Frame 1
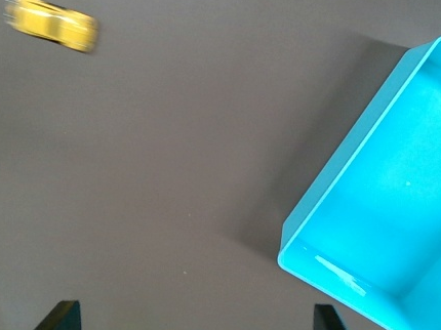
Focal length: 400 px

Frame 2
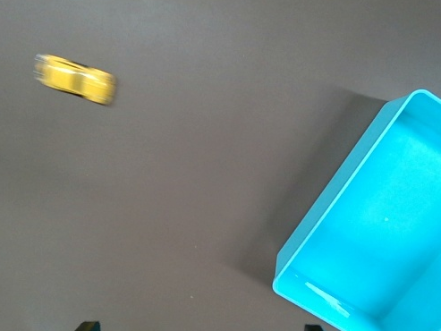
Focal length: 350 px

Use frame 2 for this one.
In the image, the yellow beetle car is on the left.
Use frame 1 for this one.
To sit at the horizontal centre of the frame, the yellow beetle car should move right.
